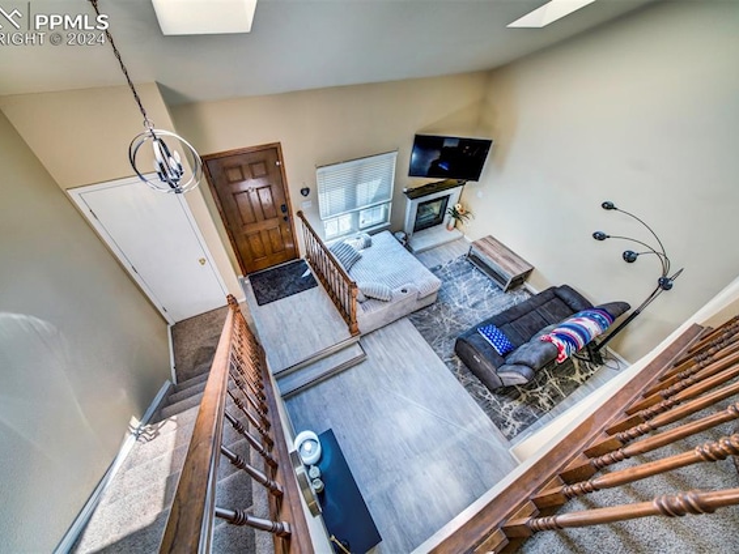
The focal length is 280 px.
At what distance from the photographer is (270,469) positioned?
148cm

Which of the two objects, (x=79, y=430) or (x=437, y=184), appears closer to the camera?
(x=79, y=430)

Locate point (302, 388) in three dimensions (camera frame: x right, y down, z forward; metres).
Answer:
(-0.79, 1.31, 3.23)

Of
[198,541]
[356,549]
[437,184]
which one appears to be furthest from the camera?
[437,184]

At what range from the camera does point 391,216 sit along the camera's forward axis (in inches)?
204

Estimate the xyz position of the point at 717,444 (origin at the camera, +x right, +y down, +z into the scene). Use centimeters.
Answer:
(80, 39, 66)

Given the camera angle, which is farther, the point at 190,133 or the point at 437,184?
the point at 437,184

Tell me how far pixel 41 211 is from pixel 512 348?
15.0 feet

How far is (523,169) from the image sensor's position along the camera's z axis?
430 cm

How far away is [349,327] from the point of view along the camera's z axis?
3.59 metres

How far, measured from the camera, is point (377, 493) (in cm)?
257

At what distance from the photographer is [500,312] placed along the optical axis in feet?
12.9

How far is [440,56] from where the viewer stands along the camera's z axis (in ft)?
10.2

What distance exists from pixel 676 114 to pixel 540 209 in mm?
1607

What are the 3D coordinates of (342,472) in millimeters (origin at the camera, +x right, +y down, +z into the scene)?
(-239, 1667, 2357)

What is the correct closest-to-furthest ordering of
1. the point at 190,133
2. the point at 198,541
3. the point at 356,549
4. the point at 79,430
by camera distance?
the point at 198,541, the point at 79,430, the point at 356,549, the point at 190,133

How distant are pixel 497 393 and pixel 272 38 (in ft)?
13.3

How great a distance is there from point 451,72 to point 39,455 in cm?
539

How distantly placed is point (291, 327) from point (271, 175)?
2071mm

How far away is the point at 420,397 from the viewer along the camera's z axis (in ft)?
10.6

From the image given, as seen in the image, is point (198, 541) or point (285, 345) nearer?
point (198, 541)

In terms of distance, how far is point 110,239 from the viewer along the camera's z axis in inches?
112

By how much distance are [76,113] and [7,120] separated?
0.42 metres
